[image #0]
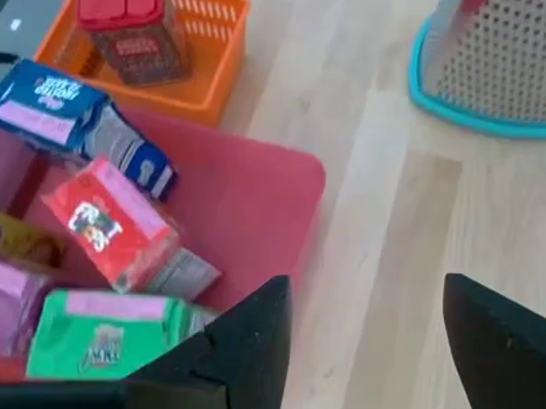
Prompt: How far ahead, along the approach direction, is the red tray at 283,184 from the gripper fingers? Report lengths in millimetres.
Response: 230 mm

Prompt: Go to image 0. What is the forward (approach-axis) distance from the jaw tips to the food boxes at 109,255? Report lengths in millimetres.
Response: 106 mm

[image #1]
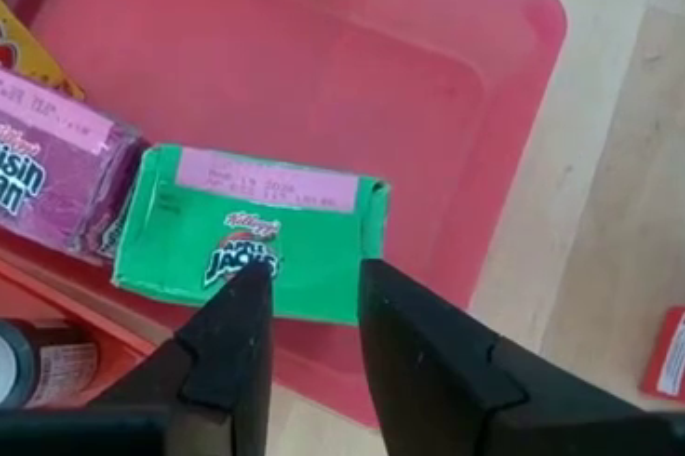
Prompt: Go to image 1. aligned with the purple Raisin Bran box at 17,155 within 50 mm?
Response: No

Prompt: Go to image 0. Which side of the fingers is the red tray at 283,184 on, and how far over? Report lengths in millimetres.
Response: Left: 44 mm

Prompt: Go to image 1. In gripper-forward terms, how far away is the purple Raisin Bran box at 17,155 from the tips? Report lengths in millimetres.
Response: 73 mm

